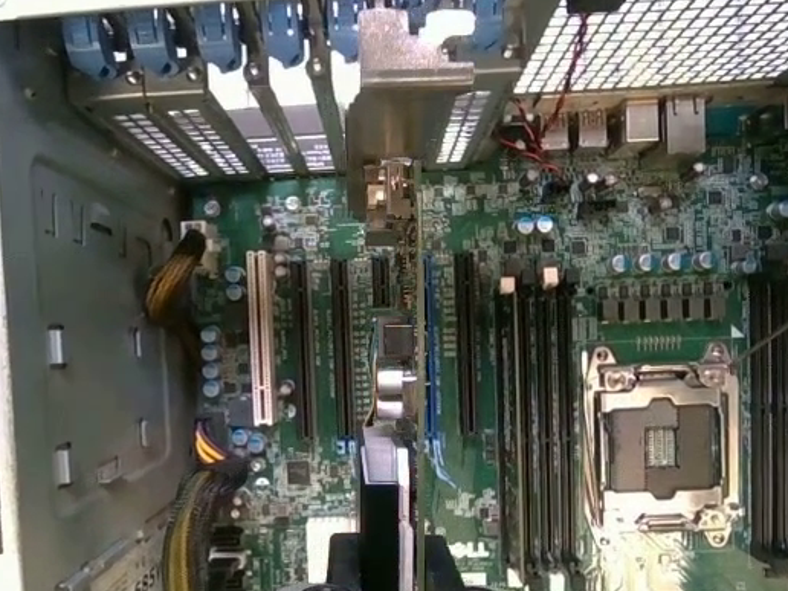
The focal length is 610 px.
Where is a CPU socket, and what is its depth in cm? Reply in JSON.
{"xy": [662, 422], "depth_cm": 29.7}
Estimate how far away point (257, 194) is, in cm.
30.4
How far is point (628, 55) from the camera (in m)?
0.226
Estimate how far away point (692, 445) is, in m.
0.296
